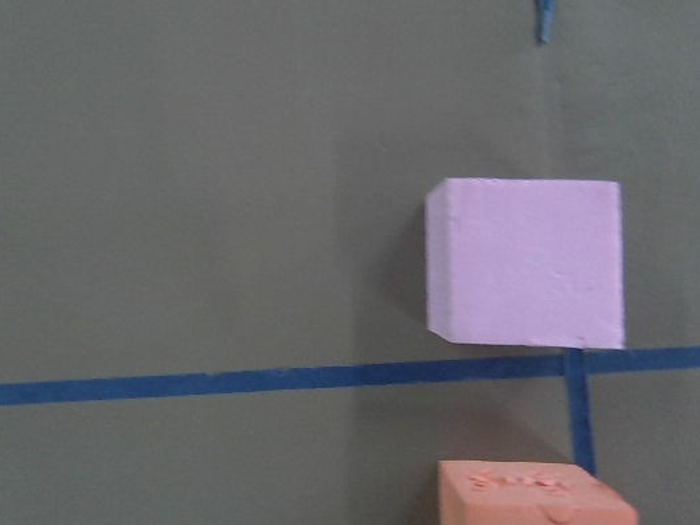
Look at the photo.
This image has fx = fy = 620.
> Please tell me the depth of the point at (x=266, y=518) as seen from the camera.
283 mm from the camera.
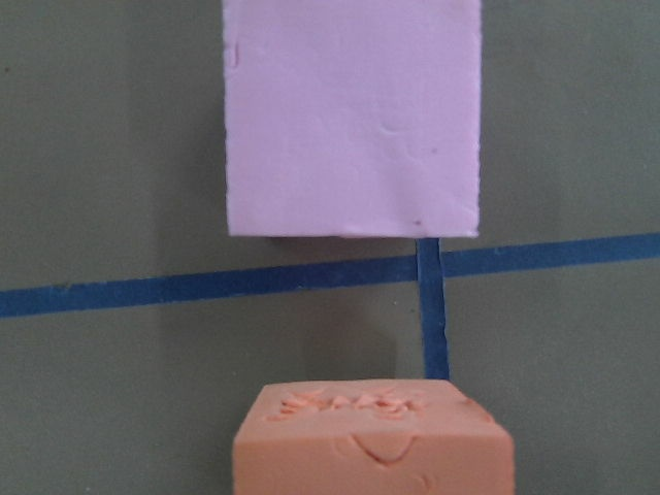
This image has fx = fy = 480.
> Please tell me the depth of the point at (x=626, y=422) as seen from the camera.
190 mm from the camera.
